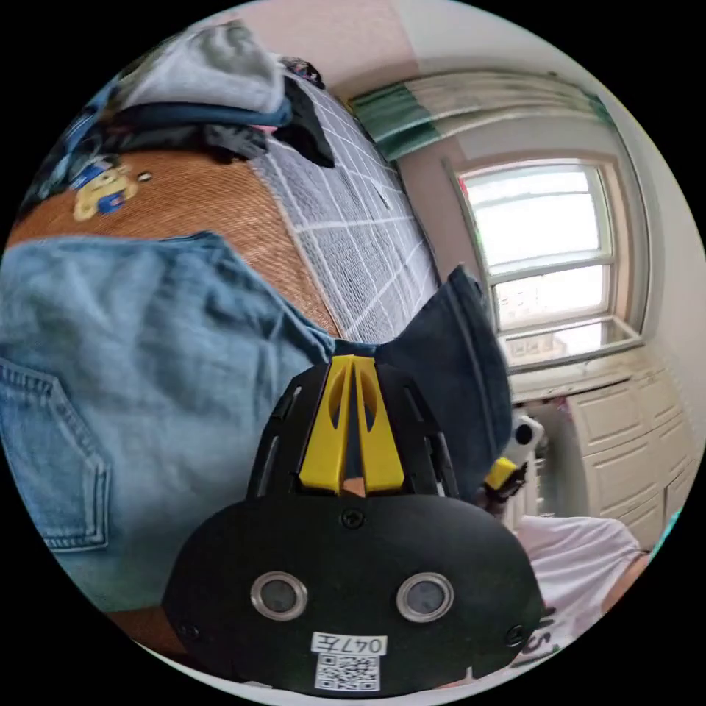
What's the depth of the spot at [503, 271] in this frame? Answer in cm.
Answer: 242.2 cm.
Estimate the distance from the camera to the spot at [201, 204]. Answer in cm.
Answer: 22.7 cm.
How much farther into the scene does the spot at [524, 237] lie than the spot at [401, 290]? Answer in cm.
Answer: 93.2 cm.
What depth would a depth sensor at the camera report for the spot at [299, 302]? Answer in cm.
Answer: 43.4 cm.
